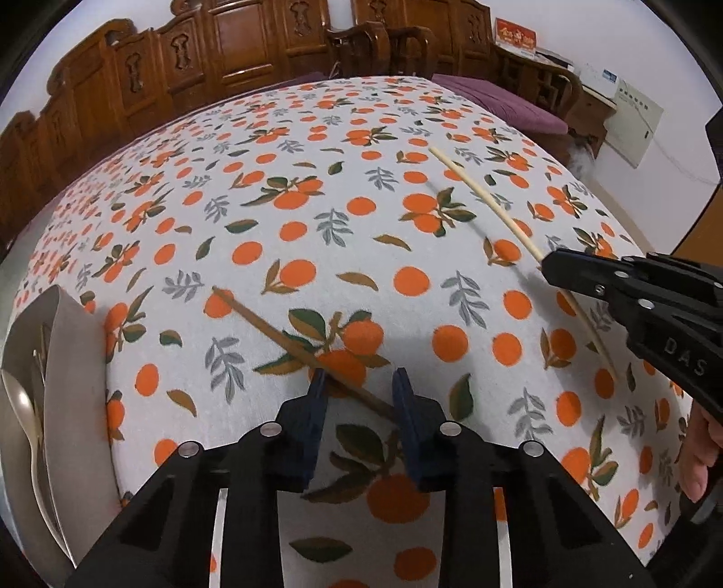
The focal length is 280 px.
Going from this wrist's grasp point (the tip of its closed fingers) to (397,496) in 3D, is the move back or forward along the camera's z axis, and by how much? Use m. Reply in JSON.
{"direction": "back", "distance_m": 0.029}

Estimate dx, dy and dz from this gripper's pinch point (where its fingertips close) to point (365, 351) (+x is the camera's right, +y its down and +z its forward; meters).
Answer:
(0.002, -0.013, 0.007)

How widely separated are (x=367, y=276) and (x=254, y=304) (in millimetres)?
68

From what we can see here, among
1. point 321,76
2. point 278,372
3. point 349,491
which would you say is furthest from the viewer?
point 321,76

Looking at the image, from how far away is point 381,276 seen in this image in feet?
0.53

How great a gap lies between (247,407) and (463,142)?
0.32 metres

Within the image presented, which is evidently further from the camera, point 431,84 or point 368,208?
point 431,84

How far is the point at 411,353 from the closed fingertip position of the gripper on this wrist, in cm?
2.9

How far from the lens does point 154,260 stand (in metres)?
0.17

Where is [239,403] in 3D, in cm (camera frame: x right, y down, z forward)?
(-6.1, 4.7, 12.3)

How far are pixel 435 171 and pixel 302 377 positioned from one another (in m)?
0.20

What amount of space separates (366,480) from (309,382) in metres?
0.05

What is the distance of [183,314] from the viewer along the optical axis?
149 millimetres

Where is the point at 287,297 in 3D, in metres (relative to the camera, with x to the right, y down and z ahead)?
(-0.042, -0.006, 0.154)

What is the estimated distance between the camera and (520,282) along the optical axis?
0.16 metres

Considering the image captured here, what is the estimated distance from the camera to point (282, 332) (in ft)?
0.47

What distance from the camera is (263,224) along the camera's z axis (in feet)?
0.61

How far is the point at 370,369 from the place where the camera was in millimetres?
133

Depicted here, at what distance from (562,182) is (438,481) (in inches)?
12.99

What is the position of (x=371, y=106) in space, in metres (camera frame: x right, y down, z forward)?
(0.015, -0.284, 0.316)

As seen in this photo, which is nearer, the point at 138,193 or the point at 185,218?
the point at 185,218

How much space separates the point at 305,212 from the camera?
0.19m

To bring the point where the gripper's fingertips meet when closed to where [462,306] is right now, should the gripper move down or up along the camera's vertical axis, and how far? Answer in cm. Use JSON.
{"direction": "up", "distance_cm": 3.5}

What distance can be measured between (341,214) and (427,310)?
0.09 meters

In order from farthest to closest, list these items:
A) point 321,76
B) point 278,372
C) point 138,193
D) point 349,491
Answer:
point 321,76, point 138,193, point 278,372, point 349,491

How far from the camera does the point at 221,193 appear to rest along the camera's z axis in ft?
0.69

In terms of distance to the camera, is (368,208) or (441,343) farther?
(368,208)
